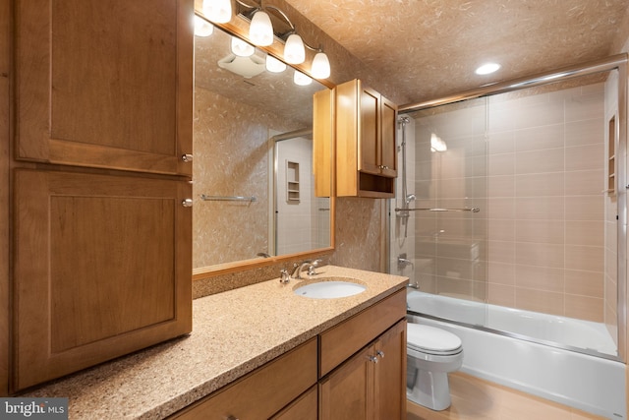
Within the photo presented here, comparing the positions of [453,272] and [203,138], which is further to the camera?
[453,272]

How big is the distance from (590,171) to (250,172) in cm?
278

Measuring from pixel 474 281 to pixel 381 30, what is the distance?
7.66ft

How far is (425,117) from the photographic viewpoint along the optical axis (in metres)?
2.76

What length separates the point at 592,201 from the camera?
7.68 ft

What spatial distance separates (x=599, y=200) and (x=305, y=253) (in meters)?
2.49

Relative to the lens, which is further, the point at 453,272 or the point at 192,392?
the point at 453,272

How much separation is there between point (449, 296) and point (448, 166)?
4.14 ft

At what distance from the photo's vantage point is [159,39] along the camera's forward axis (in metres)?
0.76

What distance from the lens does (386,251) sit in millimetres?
2488

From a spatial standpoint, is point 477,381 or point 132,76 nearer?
point 132,76

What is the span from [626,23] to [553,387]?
90.4 inches

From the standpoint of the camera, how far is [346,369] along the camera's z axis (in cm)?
107

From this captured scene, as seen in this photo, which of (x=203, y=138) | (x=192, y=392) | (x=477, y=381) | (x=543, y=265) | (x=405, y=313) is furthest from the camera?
(x=543, y=265)

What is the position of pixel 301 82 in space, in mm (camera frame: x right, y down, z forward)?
(-78, -753, 1670)

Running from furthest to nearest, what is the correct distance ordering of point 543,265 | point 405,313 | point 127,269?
1. point 543,265
2. point 405,313
3. point 127,269

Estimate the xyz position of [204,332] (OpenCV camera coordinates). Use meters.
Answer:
(-0.33, 0.37, 0.85)

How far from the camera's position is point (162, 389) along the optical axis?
59 cm

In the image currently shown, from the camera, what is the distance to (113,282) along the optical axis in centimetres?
68

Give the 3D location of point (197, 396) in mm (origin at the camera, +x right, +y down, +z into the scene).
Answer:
(-251, 399, 605)

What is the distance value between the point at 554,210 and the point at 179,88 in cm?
304

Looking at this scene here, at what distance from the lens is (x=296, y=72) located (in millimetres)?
1631

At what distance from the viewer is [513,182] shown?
105 inches
